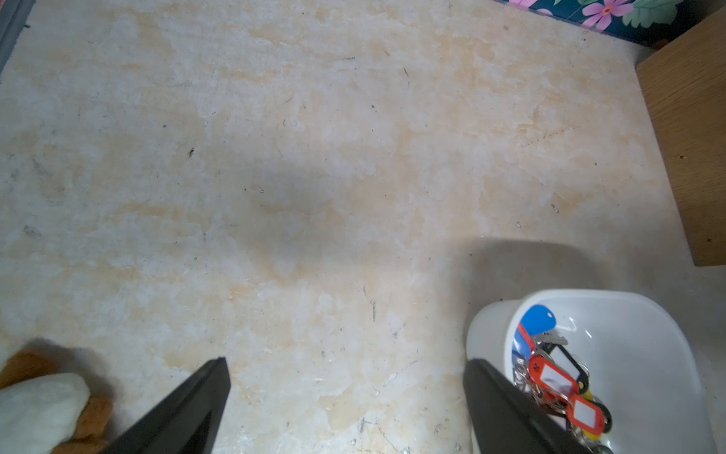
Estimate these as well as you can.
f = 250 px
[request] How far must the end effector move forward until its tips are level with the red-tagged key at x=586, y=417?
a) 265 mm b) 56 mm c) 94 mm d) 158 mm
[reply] b)
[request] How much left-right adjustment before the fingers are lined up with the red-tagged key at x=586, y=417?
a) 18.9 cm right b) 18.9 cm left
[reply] a)
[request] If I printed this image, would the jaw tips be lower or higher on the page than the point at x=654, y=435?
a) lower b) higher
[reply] b)
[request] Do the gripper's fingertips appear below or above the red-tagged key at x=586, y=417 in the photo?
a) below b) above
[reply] b)
